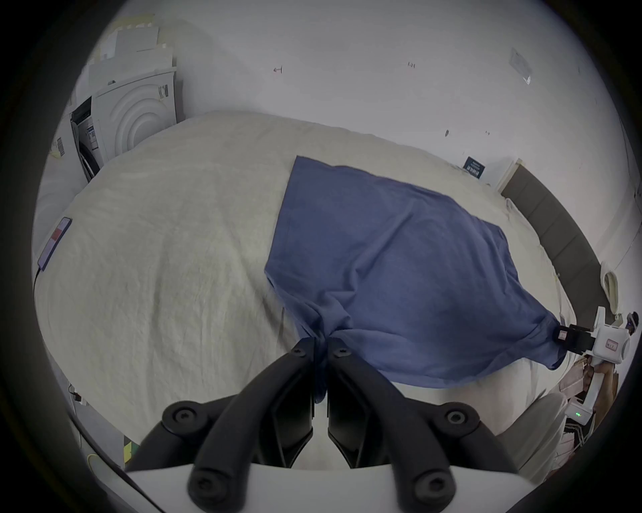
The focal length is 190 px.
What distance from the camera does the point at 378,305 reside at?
238 mm

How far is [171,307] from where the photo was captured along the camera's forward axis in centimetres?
17.9

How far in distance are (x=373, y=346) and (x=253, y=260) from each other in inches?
7.26

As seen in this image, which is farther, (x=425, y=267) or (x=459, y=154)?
(x=459, y=154)

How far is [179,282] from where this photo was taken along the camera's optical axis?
0.656 feet

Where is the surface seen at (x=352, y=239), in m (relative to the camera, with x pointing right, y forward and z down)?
(0.050, 0.300, -0.027)

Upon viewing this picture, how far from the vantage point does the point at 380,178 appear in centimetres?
45.4

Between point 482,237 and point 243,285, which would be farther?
point 482,237

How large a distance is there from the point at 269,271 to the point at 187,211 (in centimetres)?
19.4

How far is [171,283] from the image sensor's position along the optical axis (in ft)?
0.641

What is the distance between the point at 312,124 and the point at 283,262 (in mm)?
782

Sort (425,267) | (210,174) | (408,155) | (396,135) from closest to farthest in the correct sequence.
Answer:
(425,267) < (210,174) < (408,155) < (396,135)

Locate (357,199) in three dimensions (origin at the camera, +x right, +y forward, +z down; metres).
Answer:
(0.074, 0.371, -0.117)

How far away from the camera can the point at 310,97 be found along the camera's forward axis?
29.20 inches

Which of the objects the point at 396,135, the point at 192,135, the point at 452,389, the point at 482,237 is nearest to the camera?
the point at 452,389

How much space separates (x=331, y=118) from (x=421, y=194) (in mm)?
713

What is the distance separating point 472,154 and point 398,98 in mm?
595

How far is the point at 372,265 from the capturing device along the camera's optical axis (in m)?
0.277

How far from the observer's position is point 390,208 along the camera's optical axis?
1.235ft

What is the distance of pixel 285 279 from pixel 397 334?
158mm

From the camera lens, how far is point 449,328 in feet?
0.750

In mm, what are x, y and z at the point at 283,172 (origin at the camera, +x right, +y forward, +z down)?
(-84, 383, -184)
